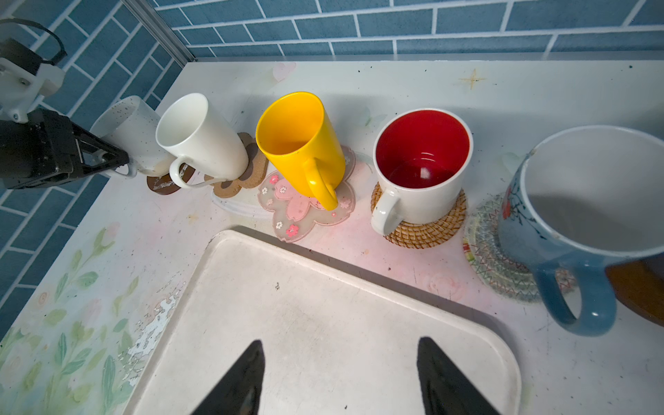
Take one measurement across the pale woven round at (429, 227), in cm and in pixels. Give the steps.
Real span ~ 8.4 cm
Opposite edges: (397, 245), (465, 209)
Span in the image = sqrt((465 - 397)**2 + (245 - 209)**2) = 77 px
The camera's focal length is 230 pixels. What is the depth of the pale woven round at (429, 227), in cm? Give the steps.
Depth = focal length * real span / span in the image = 230 * 8.4 / 77 = 25.1 cm
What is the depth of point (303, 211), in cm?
32.9
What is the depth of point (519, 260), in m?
0.207
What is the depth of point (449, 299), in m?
0.240
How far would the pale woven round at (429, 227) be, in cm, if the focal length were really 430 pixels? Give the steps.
Depth = focal length * real span / span in the image = 430 * 8.4 / 77 = 46.9 cm
